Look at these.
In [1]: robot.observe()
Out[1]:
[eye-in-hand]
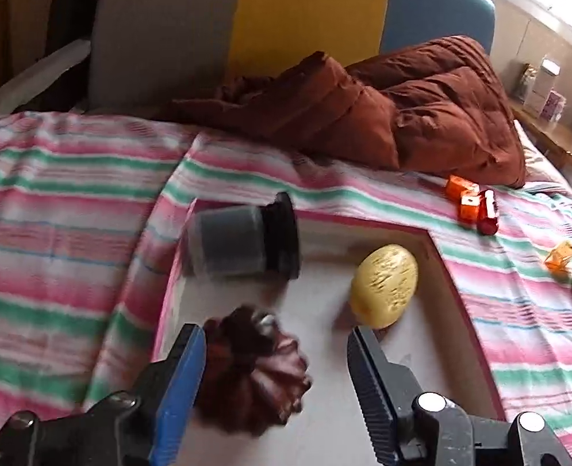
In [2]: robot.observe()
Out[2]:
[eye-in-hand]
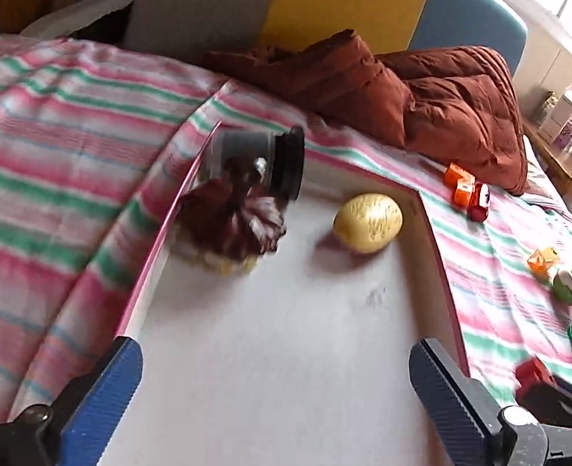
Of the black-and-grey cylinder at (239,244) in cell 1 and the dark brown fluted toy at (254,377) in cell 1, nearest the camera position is the dark brown fluted toy.
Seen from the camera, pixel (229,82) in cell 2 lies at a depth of 15.5 inches.
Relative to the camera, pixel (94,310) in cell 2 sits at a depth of 6.4 inches.
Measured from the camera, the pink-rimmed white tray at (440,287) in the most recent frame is 9.2 inches away.
